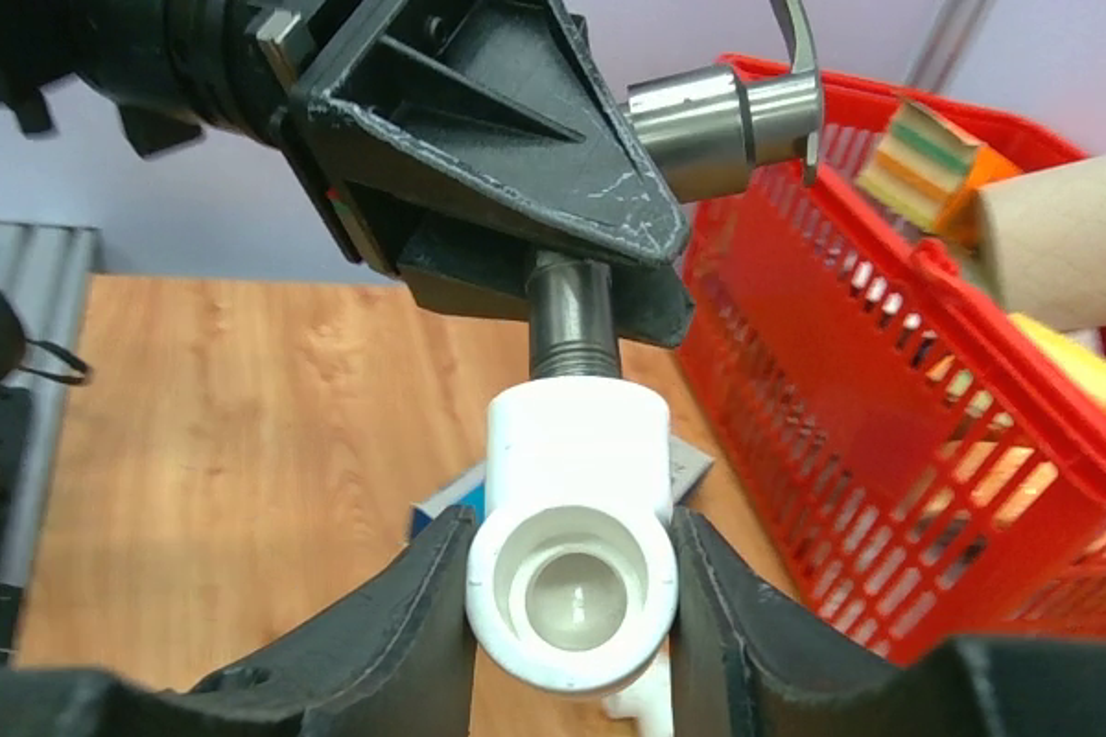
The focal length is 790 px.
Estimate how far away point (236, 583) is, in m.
0.428
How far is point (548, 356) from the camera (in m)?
0.158
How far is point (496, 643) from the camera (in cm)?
12.7
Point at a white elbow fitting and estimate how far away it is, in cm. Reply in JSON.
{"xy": [570, 572], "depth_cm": 13.8}
